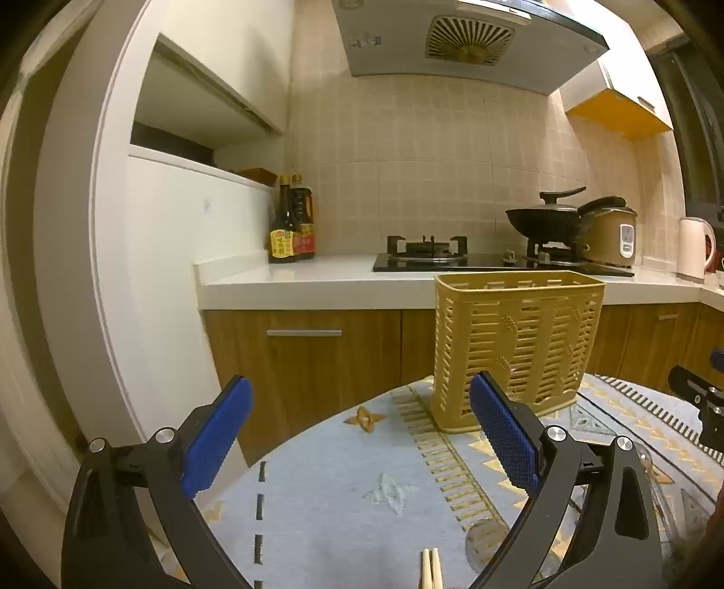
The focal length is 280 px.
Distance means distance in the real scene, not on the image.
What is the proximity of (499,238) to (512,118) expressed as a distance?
54.4 centimetres

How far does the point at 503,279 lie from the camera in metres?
0.273

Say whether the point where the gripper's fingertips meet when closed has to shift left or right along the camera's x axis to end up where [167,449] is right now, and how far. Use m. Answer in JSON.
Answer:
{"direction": "left", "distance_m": 0.052}

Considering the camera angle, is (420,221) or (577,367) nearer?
(577,367)

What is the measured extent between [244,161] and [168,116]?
0.433 metres

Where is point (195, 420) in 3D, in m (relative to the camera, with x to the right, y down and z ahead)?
(-0.052, 0.037, 0.070)

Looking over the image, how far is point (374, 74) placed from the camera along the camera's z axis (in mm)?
861

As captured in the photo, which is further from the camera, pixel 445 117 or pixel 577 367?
pixel 445 117

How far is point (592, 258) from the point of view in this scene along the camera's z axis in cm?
81.3

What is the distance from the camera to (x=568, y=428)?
0.211 metres

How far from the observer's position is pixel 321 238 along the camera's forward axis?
1.044 m

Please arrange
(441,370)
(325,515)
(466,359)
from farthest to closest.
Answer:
(441,370), (466,359), (325,515)

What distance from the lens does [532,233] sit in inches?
28.26

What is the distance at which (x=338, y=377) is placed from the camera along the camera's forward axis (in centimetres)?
52.1

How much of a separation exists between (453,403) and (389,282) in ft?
0.839

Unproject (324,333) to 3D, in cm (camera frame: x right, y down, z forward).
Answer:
(-6.7, 5.7, 49.1)

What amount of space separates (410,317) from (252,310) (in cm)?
29.3

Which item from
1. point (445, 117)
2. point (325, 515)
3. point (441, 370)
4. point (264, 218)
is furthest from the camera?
point (445, 117)

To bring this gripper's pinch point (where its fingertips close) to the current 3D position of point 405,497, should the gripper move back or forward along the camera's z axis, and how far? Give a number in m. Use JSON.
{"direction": "forward", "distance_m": 0.048}

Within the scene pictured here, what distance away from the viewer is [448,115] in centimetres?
88.7

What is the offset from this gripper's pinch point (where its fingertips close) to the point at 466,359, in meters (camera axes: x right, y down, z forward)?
(0.090, 0.015, 0.093)

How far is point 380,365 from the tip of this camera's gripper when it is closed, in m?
0.387

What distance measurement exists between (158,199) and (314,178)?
716 mm

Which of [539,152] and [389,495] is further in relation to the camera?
[539,152]

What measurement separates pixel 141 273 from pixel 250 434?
45.6cm

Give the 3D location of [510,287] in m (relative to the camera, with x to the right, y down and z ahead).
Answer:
(0.162, -0.015, 0.274)

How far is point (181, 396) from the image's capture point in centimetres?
41.5
